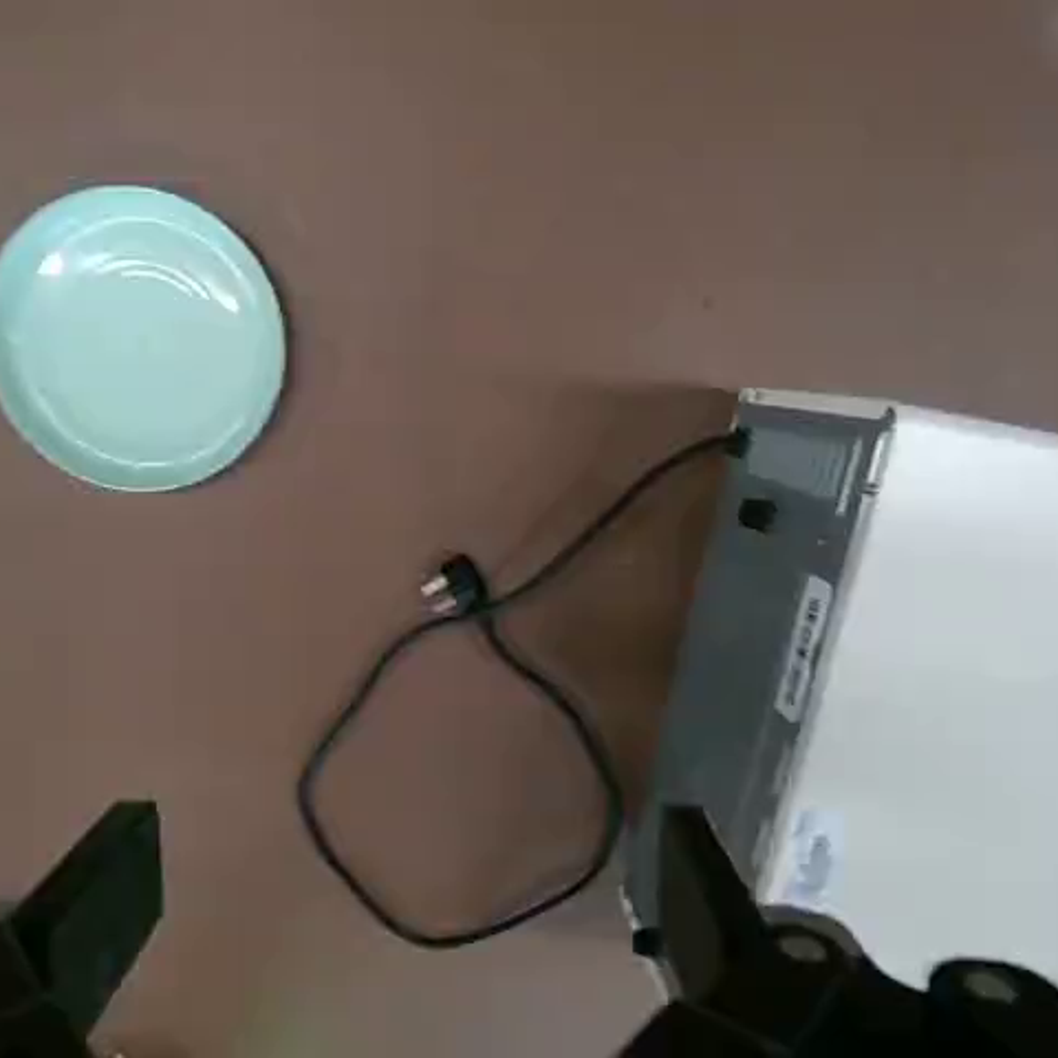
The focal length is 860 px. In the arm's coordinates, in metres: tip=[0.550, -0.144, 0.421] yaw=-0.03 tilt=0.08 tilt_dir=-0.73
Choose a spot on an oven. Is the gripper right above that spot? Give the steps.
Oven: at (951, 662)
Where the gripper would land: (420, 504)
Error right in the picture: about 0.244 m
Error up in the picture: about -0.047 m
Picture right, in the arm's axes = (cos(yaw), sin(yaw)) = (cos(-0.03), sin(-0.03)) = (1.000, -0.030)
Picture up, in the arm's axes = (-sin(yaw), cos(yaw)) = (0.030, 1.000)
Move = error right * picture right + error up * picture up = 0.244 * (1.000, -0.030) + (-0.047) * (0.030, 1.000) = (0.243, -0.054) m
New position = tip + move = (0.550, -0.144) + (0.243, -0.054) = (0.793, -0.198) m
Length of the move = sqrt(0.243^2 + (-0.054)^2) = 0.249 m
Lined up (within 0.02 m)? 0.249 >= 0.02, so no
